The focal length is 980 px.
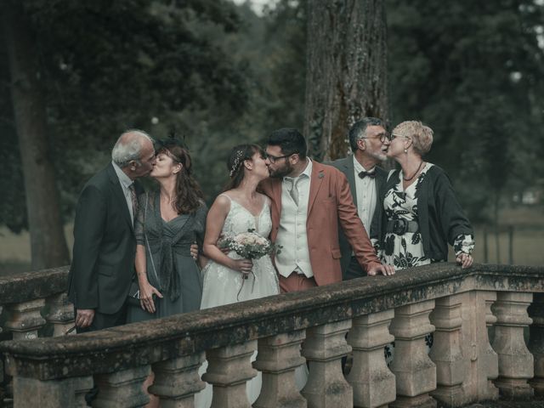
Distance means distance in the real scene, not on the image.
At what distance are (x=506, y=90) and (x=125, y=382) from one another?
99.7 ft

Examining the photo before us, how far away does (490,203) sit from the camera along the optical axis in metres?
47.2

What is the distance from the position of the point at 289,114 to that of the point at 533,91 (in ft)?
27.7

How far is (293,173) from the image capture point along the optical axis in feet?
21.5

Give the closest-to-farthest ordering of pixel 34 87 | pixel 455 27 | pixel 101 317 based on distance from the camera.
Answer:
pixel 101 317, pixel 34 87, pixel 455 27

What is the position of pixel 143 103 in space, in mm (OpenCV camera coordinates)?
(-2651, -2074, 20172)

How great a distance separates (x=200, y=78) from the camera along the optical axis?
67.3 ft

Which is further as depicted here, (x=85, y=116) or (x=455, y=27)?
(x=455, y=27)

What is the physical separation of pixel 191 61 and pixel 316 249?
550 inches

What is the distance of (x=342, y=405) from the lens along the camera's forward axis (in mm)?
5215

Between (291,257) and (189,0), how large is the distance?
47.1 ft

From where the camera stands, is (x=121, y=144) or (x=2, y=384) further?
(x=2, y=384)

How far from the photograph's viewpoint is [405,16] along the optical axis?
3144cm

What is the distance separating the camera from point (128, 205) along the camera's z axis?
5.79 m

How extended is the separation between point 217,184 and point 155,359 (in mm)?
31781

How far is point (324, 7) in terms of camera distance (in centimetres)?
945

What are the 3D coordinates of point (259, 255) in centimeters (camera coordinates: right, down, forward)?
(-8, 32, 605)

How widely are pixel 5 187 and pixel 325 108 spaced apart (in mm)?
14021

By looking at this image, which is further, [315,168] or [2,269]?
[2,269]

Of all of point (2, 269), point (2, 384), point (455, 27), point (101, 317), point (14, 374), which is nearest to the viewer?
point (14, 374)

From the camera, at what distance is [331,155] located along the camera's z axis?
9367mm

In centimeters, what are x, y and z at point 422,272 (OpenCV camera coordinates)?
(91, 42, 595)

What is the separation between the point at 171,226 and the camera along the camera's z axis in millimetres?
6059
